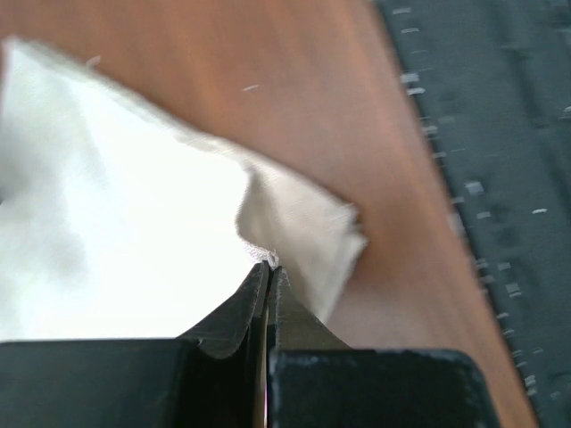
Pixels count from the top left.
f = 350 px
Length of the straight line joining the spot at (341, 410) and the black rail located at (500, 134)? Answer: 15.6 centimetres.
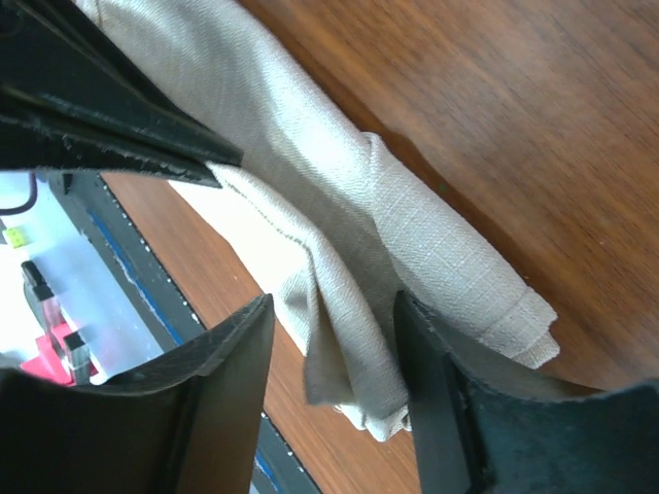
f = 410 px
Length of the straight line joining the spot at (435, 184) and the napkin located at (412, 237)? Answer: 1.9 centimetres.
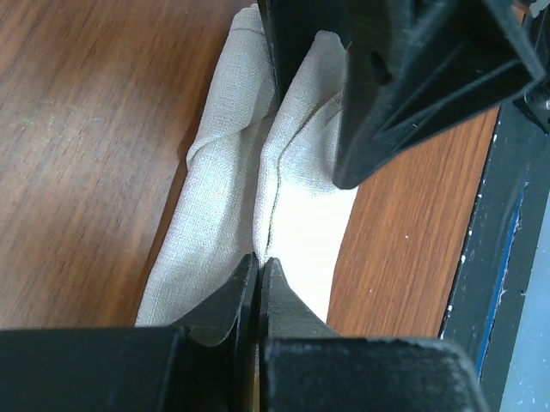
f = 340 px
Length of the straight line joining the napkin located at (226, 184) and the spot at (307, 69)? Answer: 6.3 centimetres.
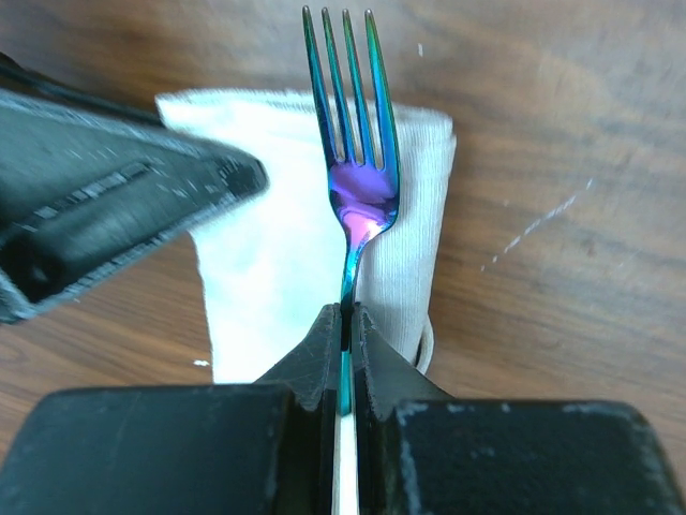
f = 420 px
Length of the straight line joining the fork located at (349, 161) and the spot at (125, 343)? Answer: 16.7 centimetres.
